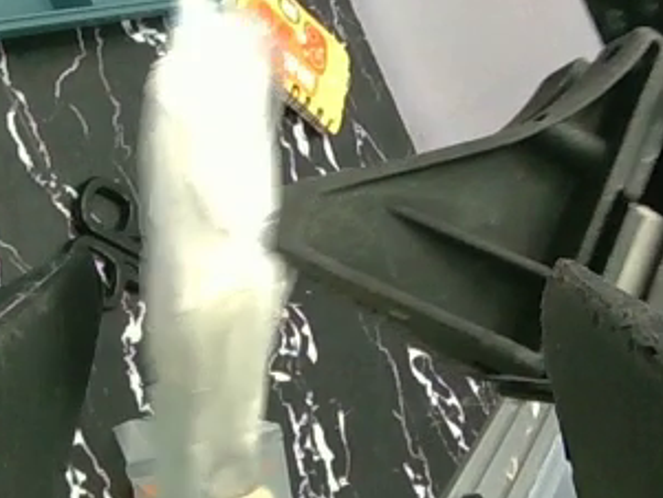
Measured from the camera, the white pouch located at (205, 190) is 12.4 centimeters away.
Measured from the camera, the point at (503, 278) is 22.2 centimeters away.
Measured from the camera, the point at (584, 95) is 22.8 centimeters away.
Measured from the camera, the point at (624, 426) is 10.8 centimeters away.
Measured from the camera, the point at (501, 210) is 22.6 centimeters away.
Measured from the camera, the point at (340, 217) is 21.4 centimeters away.
